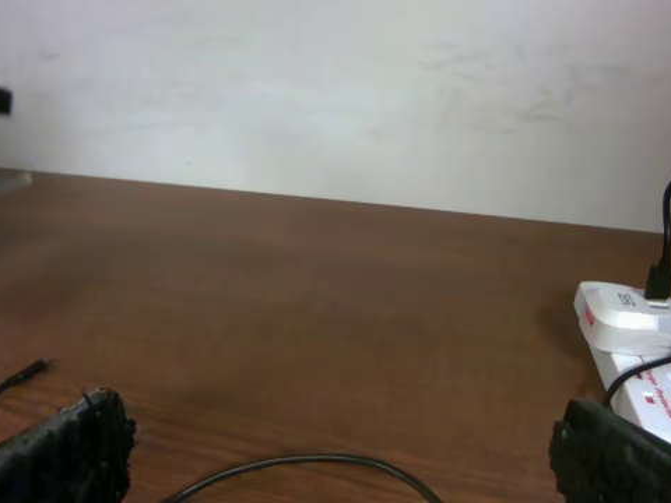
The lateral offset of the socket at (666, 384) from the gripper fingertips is two hundred seventeen millimetres to the right.
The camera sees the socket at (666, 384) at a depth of three hundred eight millimetres.
